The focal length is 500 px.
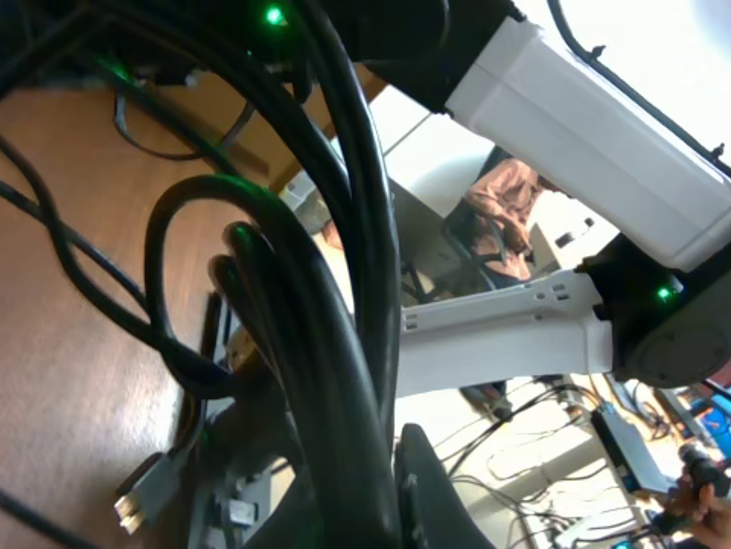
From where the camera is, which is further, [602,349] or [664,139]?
[602,349]

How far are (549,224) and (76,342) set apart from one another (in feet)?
8.68

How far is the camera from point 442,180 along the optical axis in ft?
8.90

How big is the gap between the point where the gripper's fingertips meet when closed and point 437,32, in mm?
177

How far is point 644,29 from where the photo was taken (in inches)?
88.08

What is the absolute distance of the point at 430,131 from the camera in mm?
2547

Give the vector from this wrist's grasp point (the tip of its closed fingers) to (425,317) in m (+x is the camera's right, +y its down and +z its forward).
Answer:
(0.040, -0.003, 0.256)

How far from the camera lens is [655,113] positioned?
0.832ft

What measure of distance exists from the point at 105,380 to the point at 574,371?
1.229 feet

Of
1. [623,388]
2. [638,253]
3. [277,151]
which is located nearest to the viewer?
[638,253]

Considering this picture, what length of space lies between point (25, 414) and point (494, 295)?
351 millimetres

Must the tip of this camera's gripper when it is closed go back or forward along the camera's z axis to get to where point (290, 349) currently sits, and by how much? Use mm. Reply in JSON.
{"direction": "back", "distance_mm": 20}

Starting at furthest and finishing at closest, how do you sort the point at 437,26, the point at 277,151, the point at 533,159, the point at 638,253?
the point at 277,151 > the point at 638,253 > the point at 533,159 > the point at 437,26

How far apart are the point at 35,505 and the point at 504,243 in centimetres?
230.6

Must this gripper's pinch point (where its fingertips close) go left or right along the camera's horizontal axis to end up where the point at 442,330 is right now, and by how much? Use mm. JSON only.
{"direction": "right", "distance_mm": 51}

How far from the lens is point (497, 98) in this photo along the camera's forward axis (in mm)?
235

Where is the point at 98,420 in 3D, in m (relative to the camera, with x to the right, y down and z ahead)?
(-0.213, 0.116, 0.399)

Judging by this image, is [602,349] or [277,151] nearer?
[602,349]

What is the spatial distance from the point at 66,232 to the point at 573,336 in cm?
45.4

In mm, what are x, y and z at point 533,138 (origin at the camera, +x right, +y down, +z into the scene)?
(86, -69, 248)

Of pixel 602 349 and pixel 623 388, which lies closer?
pixel 602 349

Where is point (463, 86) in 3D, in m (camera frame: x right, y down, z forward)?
(0.047, -0.089, 0.232)

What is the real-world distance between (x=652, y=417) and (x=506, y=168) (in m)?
1.22

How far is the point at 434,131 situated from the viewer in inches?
100.23

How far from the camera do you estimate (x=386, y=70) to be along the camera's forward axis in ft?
0.74

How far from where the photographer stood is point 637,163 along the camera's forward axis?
25.3 cm

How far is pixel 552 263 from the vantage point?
2.84m
